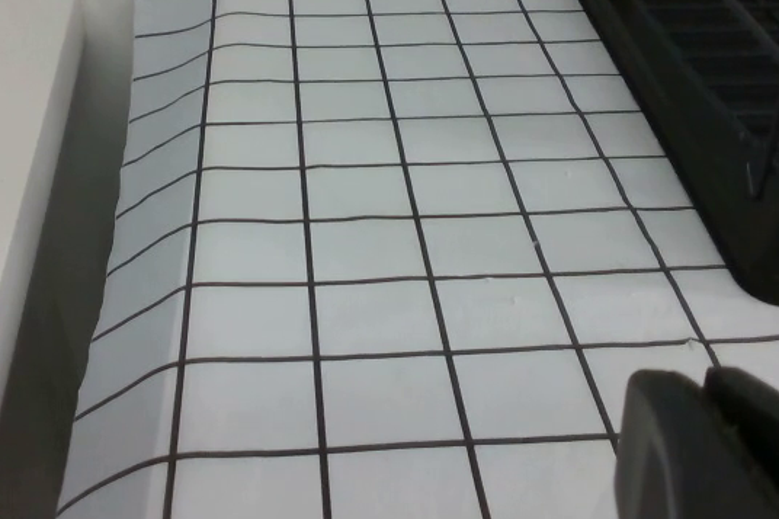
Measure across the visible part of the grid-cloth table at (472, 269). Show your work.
True size ≈ 23.1 cm
Opposite edges: (111, 269), (724, 269)
Size in the image = 724 - 111 = 613 px
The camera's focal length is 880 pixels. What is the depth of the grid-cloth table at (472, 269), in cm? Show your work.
Depth = focal length * true size / size in the image = 880 * 23.1 / 613 = 33.2 cm
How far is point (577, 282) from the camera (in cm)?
33.1
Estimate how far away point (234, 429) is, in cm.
27.0
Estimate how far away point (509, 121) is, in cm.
40.6
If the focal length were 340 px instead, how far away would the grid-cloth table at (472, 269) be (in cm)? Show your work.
Depth = focal length * true size / size in the image = 340 * 23.1 / 613 = 12.8 cm
